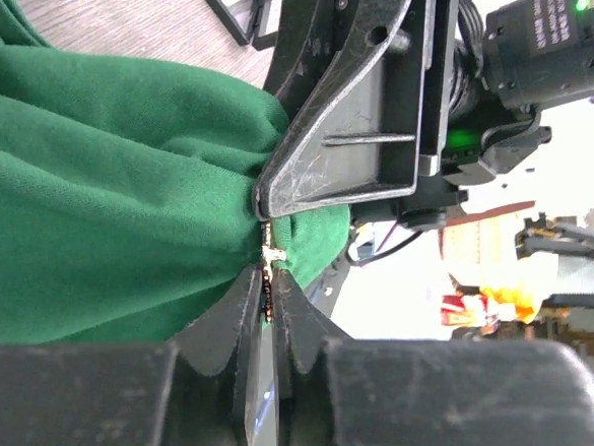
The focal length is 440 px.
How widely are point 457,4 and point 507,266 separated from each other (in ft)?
3.172

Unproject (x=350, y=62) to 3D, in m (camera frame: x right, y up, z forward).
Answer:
(0.020, 0.060, 0.165)

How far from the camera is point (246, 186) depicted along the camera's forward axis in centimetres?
14.7

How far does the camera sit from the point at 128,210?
4.89 inches

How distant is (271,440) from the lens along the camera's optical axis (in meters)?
0.391

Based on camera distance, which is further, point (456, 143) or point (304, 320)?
point (456, 143)

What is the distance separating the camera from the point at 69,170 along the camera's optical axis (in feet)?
0.420

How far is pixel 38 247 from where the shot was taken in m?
0.127

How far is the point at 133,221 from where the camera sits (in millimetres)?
125

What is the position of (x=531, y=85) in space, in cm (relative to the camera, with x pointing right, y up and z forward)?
(12.0, 7.1, 23.0)

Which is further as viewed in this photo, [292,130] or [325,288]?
[325,288]

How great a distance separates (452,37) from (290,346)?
0.548 feet

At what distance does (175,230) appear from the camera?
0.129 m

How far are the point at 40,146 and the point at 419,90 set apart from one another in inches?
5.61

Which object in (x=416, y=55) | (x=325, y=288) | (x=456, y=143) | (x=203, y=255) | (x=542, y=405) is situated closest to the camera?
(x=542, y=405)

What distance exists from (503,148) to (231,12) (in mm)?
254

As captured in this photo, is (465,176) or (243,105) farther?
(465,176)

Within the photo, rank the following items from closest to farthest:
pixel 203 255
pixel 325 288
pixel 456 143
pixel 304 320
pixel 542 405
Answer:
pixel 542 405
pixel 304 320
pixel 203 255
pixel 456 143
pixel 325 288

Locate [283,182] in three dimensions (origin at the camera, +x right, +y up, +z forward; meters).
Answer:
(-0.005, 0.014, 0.149)

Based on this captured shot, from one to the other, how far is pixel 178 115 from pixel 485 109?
0.214m

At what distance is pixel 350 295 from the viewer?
57.0 centimetres

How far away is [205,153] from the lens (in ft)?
0.469

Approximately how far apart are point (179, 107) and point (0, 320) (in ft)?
0.296
